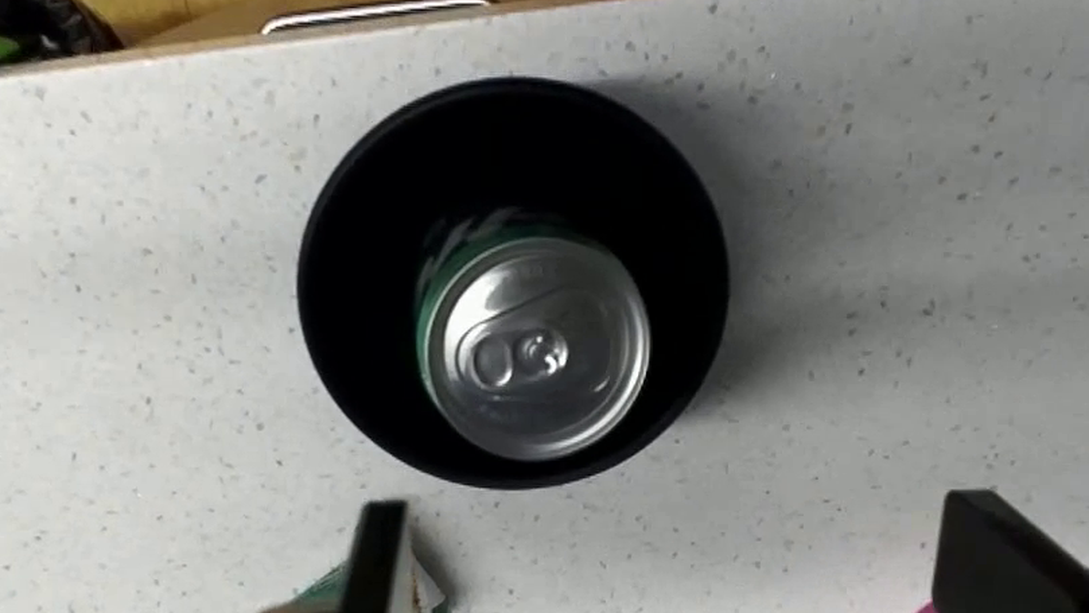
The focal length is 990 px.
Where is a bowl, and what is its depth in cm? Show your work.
Pixel: (360, 262)
Edge pixels: (302, 326), (725, 241)
Size in the image = sqrt((725 - 302)**2 + (326 - 241)**2) = 431 px
Actual size ~ 12.5 cm
Distance from the camera = focal length * actual size / size in the image = 990 * 12.5 / 431 = 28.7 cm
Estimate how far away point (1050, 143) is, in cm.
32.0
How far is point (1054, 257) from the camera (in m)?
0.338
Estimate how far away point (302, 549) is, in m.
0.398
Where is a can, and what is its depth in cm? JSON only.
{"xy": [539, 349], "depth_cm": 24.2}
